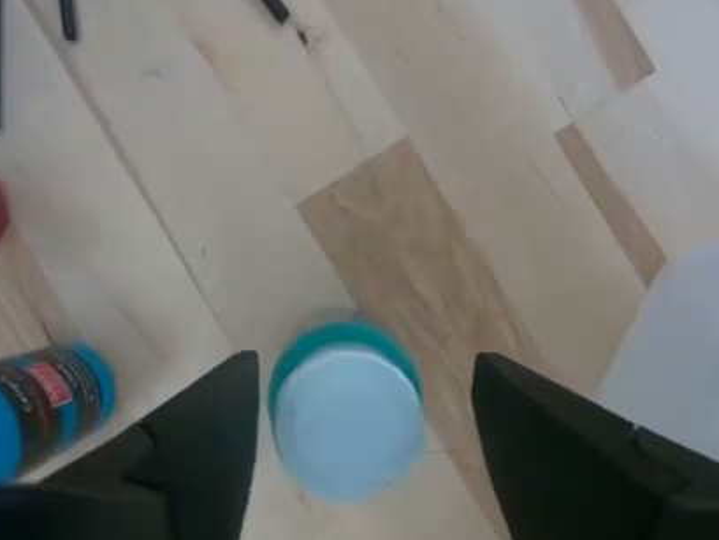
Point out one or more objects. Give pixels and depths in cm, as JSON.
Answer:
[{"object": "white cap", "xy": [347, 417], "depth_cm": 9.9}]

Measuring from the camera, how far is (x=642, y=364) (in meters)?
0.187

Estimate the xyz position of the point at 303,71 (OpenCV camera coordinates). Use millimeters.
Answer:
(-20, -69, 198)

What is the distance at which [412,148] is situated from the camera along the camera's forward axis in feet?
0.654

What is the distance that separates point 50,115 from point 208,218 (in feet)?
0.218

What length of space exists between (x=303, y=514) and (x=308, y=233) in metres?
0.098

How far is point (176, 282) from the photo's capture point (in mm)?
194

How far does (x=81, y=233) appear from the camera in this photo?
19.3cm

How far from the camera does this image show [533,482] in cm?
8.2

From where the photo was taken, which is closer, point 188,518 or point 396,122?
point 188,518

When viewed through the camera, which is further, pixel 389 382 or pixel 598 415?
pixel 389 382

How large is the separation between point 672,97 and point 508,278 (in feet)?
0.281

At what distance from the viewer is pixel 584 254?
202 mm

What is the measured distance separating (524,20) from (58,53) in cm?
16.3

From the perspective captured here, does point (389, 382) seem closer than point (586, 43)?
Yes

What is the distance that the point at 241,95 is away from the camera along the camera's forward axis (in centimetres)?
19.6

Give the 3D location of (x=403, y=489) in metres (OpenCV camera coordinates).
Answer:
(0.015, 0.076, 0.197)

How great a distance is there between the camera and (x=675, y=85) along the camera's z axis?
0.671ft
